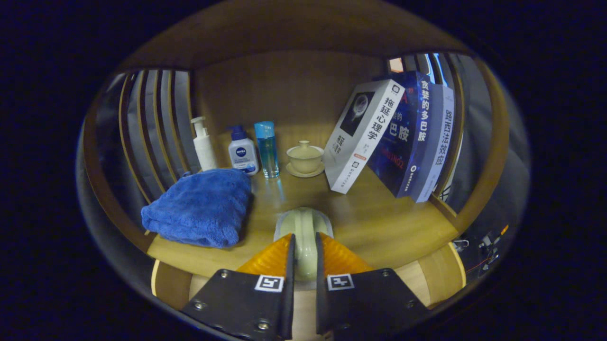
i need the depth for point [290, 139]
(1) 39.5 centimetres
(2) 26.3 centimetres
1
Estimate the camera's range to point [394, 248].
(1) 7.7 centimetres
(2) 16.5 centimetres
2
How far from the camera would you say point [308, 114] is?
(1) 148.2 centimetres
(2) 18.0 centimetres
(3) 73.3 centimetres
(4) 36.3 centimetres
4
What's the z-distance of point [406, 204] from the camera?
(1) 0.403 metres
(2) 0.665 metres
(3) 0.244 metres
3
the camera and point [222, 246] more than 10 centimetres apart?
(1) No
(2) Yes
2
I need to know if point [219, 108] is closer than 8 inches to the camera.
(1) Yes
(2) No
2
